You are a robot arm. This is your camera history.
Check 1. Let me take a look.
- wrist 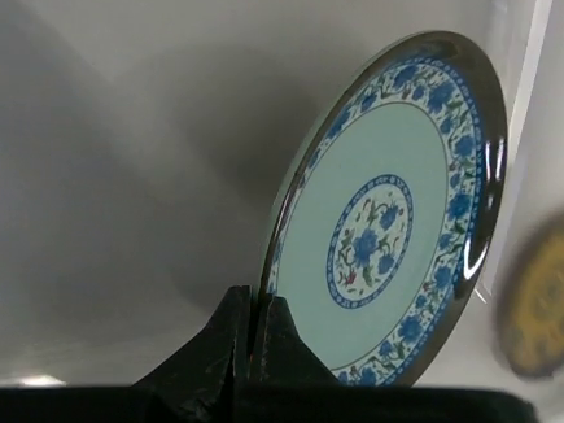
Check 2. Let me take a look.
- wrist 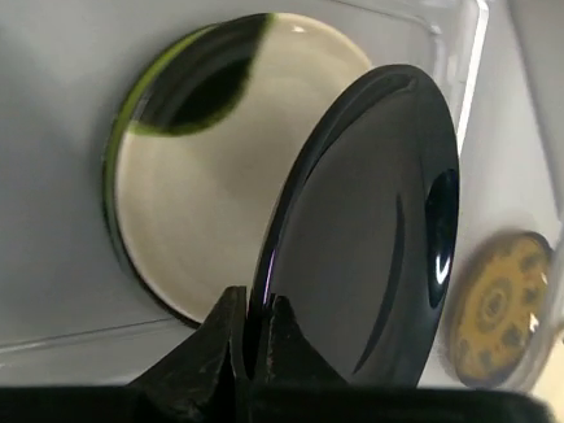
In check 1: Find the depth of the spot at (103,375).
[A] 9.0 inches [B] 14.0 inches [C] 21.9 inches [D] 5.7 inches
A
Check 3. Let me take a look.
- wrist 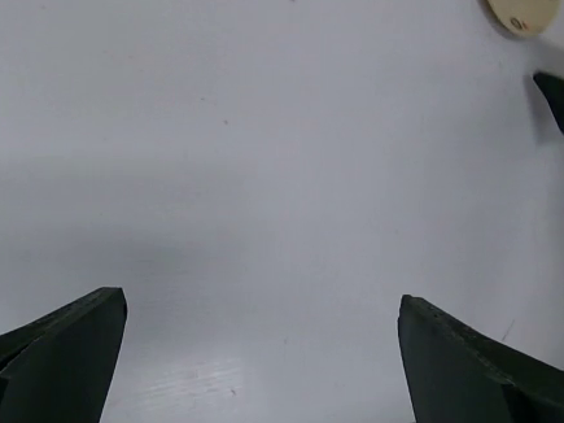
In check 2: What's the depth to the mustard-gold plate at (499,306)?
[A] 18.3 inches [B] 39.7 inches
A
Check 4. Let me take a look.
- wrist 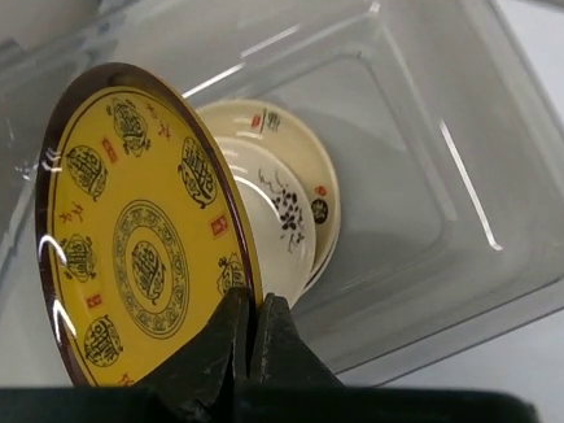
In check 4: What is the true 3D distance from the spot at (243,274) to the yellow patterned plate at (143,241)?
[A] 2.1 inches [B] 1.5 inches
A
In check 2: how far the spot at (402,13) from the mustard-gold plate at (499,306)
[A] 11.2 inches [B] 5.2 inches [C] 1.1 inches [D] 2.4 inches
A
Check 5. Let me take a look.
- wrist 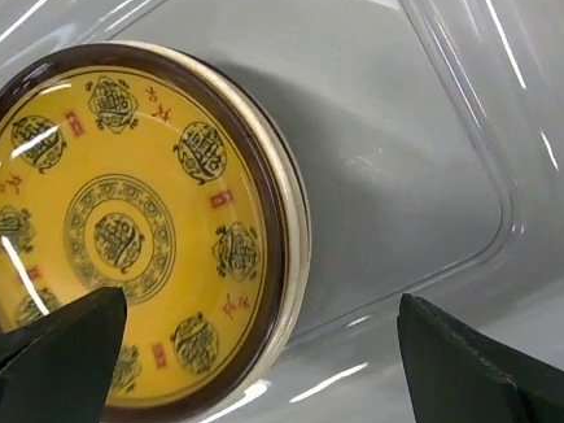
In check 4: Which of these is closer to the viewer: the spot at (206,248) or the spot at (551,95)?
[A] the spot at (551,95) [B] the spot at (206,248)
B
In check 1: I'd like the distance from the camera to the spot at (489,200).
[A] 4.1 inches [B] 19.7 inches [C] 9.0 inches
C
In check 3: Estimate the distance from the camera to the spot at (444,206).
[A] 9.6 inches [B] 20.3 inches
B
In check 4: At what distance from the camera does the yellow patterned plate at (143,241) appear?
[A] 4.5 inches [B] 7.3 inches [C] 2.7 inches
B
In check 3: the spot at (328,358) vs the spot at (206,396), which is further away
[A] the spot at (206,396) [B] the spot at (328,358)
B
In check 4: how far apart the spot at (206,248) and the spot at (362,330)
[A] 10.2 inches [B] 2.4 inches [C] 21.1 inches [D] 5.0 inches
A
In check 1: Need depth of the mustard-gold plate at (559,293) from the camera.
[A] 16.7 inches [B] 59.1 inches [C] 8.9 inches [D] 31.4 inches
A
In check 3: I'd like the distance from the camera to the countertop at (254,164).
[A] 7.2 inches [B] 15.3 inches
B
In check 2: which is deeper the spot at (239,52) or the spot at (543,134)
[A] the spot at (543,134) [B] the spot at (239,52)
A
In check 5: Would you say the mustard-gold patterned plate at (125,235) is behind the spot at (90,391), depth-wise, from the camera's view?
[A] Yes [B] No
A
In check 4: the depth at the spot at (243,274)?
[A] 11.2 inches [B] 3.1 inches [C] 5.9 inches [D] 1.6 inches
C
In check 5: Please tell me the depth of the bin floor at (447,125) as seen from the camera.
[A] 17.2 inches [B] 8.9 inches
B
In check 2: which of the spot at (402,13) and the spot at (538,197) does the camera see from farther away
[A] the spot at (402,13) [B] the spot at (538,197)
B
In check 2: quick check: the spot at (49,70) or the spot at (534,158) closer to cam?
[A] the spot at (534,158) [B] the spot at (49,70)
B
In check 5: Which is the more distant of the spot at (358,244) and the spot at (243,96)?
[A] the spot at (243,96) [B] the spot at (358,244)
B
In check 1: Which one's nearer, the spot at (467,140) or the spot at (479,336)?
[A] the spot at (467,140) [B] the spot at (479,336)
A
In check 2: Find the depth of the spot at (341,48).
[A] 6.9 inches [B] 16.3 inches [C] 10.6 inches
C
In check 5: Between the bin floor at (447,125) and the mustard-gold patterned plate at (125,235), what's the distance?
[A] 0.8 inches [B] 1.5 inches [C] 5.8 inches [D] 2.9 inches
C
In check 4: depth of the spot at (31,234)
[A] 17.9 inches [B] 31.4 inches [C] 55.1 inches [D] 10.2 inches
A
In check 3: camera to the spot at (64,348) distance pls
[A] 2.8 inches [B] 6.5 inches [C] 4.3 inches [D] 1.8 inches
C
